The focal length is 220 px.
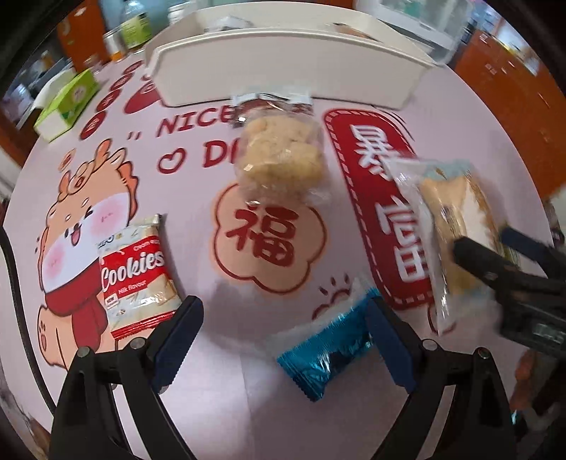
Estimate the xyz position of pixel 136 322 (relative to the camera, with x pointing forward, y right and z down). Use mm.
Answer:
(118, -100, 57)

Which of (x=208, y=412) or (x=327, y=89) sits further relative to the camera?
(x=327, y=89)

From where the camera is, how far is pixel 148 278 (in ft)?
0.407

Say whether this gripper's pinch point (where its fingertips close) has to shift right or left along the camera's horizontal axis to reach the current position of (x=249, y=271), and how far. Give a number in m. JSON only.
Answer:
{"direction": "left", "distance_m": 0.021}

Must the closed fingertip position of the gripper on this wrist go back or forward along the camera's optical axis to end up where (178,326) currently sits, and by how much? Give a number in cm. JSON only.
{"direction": "back", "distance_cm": 4.9}

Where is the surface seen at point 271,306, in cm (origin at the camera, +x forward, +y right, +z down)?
(13.6, -0.6, 4.3)

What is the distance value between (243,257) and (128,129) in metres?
0.221

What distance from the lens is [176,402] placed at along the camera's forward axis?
10.9 centimetres

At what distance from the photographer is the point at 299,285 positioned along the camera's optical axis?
0.141m

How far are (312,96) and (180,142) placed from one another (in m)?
0.147

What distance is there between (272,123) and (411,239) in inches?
5.71

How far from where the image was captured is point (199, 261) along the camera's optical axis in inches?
5.67

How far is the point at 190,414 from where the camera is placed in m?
0.107

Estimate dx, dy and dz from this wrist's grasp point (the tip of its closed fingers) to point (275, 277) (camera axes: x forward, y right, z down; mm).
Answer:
(12, -4, -10)

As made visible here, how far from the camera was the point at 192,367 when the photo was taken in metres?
0.119

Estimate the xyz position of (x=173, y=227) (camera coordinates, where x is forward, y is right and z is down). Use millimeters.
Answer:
(151, -82, -10)

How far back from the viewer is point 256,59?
15.0 cm

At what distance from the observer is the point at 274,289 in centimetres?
14.0

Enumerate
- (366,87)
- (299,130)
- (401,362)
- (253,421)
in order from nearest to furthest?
(401,362), (253,421), (299,130), (366,87)

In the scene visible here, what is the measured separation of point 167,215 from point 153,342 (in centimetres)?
11.3

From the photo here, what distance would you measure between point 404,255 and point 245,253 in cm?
12.0

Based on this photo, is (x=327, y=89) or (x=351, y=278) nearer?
(x=351, y=278)

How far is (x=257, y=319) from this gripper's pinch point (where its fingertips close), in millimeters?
22

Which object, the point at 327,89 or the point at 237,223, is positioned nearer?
the point at 237,223

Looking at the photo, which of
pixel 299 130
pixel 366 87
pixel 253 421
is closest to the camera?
pixel 253 421

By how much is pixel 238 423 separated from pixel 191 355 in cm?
5.9

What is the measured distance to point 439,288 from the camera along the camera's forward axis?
133 mm
